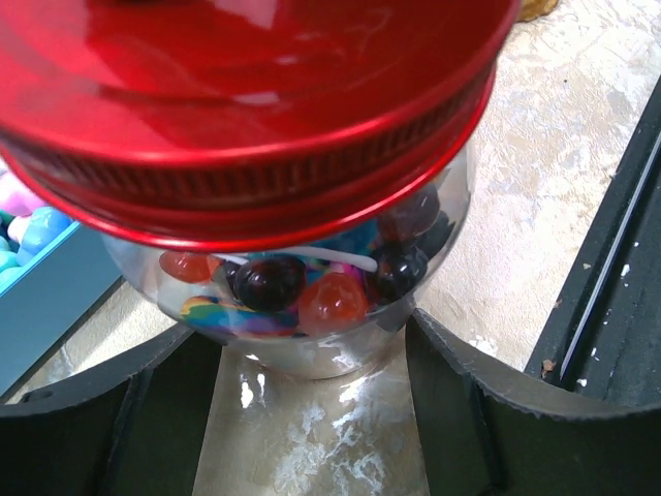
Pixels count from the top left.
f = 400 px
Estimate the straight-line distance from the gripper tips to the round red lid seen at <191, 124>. Approx. 11.3 cm
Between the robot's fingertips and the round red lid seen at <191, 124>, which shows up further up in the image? The round red lid seen at <191, 124>
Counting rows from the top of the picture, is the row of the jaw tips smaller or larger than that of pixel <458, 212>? Larger
